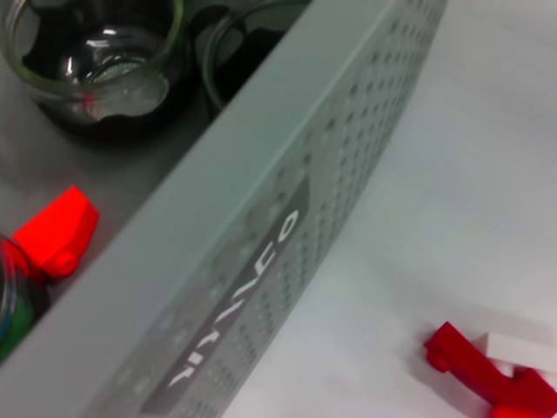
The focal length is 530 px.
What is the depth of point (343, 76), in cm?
7.3
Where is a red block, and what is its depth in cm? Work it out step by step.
Position in the image: (55, 239)
Endpoints: (33, 261), (95, 208)
Apparent size = √((95 − 33)² + (261 − 208)²) = 82 px
True size ≈ 3.3 cm
Distance = focal length × true size ÷ apparent size = 530 × 3.3 ÷ 82 = 21.3 cm
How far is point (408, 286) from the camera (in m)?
0.217
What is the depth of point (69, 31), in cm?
23.9
